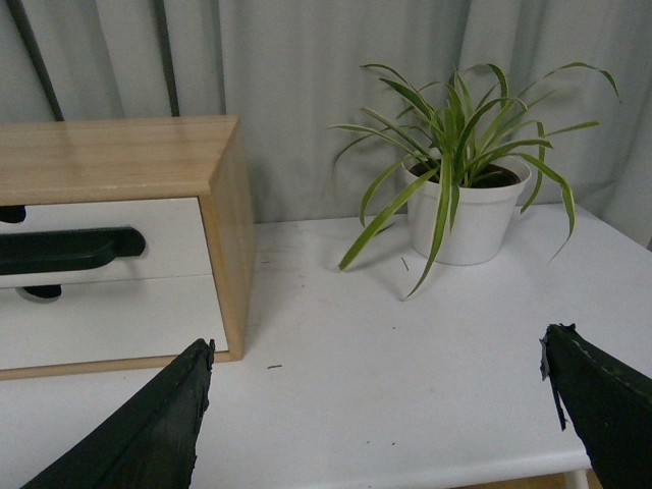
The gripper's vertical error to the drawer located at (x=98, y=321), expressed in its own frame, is 19.5 centimeters down.
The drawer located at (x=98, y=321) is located 38.8 centimeters from the end effector's fingertips.
